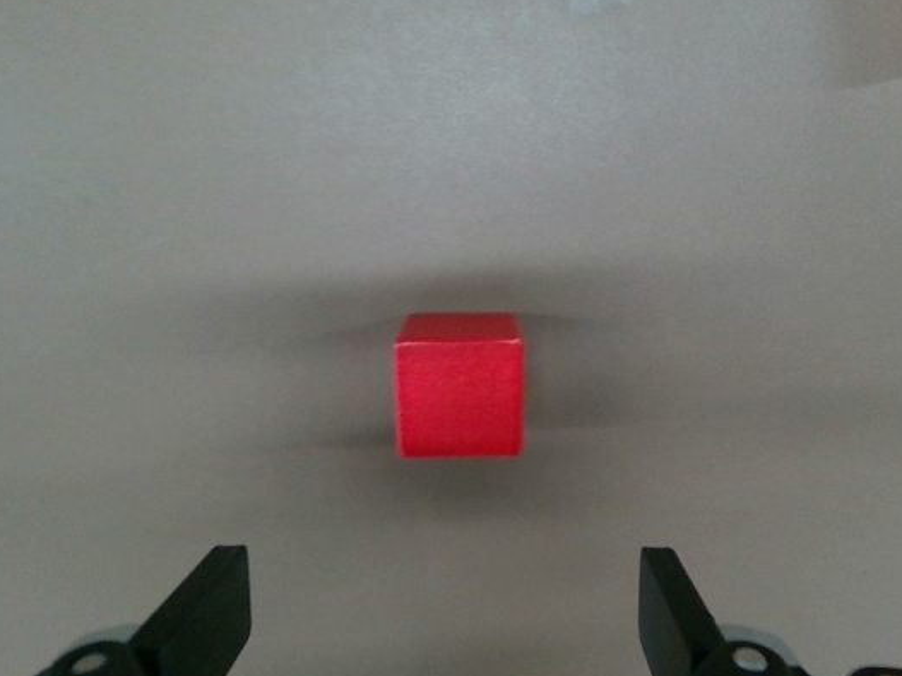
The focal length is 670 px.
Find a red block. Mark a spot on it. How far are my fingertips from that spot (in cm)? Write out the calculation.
Where the fingertips would meet: pixel (446, 563), depth ~ 16.4 cm
Red block: pixel (457, 360), depth ~ 24.9 cm
Forward = object depth - fingertip depth = 24.9 - 16.4 = 8.5 cm
Right of the fingertips ~ -0.1 cm
Down from the fingertips ~ -4.4 cm
Total distance = sqrt(forward**2 + right**2 + down**2) = sqrt(8.5**2 + (-0.1)**2 + (-4.4)**2) = 9.6 cm
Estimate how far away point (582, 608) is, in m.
0.326
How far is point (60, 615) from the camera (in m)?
0.319
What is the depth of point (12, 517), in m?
0.310
